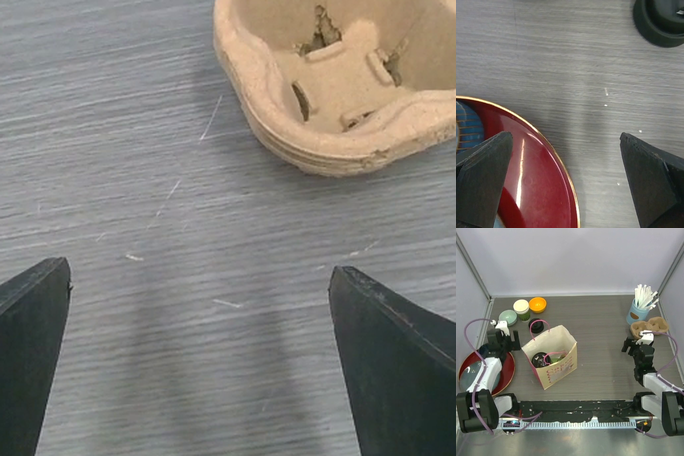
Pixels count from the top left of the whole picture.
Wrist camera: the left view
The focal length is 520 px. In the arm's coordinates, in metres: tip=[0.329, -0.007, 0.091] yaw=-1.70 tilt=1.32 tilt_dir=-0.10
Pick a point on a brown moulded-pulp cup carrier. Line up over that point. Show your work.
Brown moulded-pulp cup carrier: pixel (376, 47)
Spot straight below the gripper: (215, 339)
Offset right in the image ~ 0.077 m
Offset up in the image ~ 0.129 m
Image right, in the arm's axes = (cos(yaw), sin(yaw)) = (cos(-1.70), sin(-1.70)) = (-0.129, -0.992)
Image up, in the arm's axes = (-sin(yaw), cos(yaw)) = (0.992, -0.129)
Move = offset right * image right + offset up * image up = 0.077 * (-0.129, -0.992) + 0.129 * (0.992, -0.129) = (0.118, -0.093) m
Target = tip + move = (0.329, -0.007) + (0.118, -0.093) = (0.447, -0.100) m
Length of the move = sqrt(0.118**2 + (-0.093)**2) = 0.150 m
Lined up before the move (within 0.02 m)? 0.150 >= 0.02, so no
